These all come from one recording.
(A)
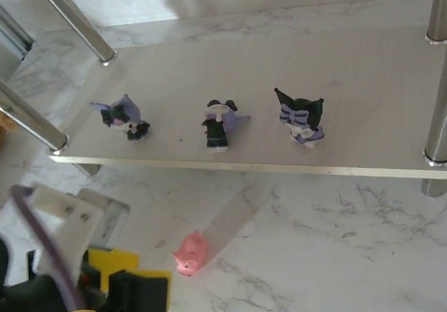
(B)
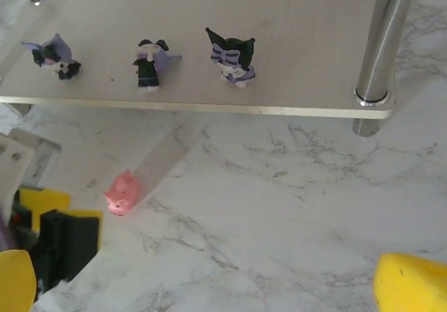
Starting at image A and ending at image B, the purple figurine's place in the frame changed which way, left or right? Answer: left
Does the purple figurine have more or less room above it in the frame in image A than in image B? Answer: more
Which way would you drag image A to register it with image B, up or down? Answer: up
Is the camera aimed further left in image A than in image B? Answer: yes
